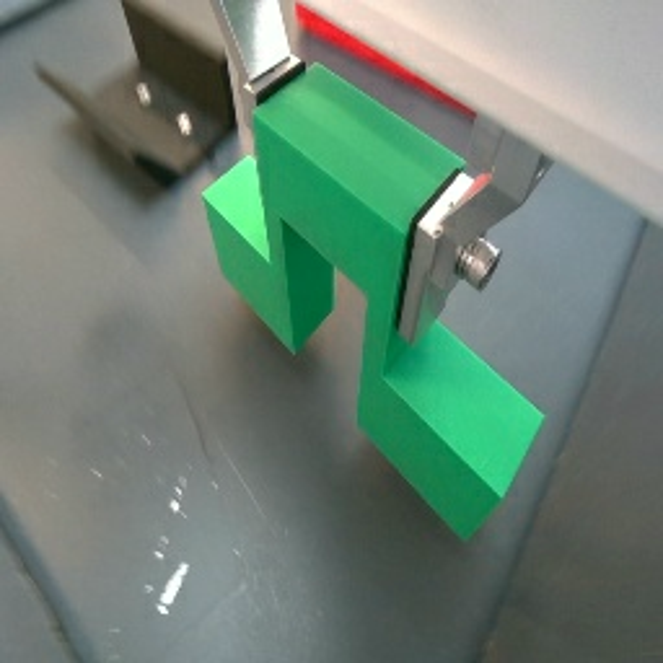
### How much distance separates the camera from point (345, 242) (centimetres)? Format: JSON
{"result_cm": 12.7}

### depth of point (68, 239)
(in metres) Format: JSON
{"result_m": 0.273}

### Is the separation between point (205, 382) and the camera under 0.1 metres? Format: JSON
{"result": false}

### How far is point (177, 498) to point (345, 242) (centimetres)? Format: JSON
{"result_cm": 13.4}

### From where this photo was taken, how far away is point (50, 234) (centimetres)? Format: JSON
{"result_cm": 27.5}

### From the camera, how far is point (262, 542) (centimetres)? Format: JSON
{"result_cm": 18.8}

